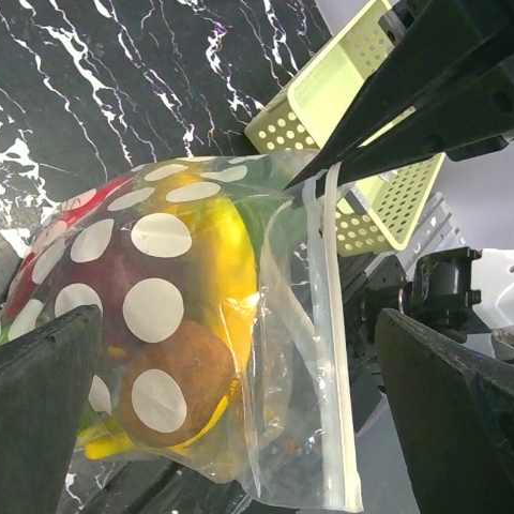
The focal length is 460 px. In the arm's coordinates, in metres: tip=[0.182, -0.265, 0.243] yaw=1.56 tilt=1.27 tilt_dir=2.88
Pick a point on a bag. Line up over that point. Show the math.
Bag: pixel (186, 246)
Going straight down, the gripper lands at: (128, 342)
Offset right in the picture ≈ 0.020 m
Offset up in the picture ≈ 0.045 m
Picture right, in the arm's axes = (cos(yaw), sin(yaw)) = (cos(1.56), sin(1.56)) = (0.011, 1.000)
Picture up, in the arm's axes = (-sin(yaw), cos(yaw)) = (-1.000, 0.011)
Move = offset right × picture right + offset up × picture up = 0.020 × (0.011, 1.000) + 0.045 × (-1.000, 0.011) = (-0.045, 0.020) m
New position = tip + move = (0.182, -0.265) + (-0.045, 0.020) = (0.137, -0.245) m
Length of the move = √((-0.045)² + 0.020²) = 0.049 m
Lined up to begin with (within 0.02 m)? 0.049 ≥ 0.02, so no
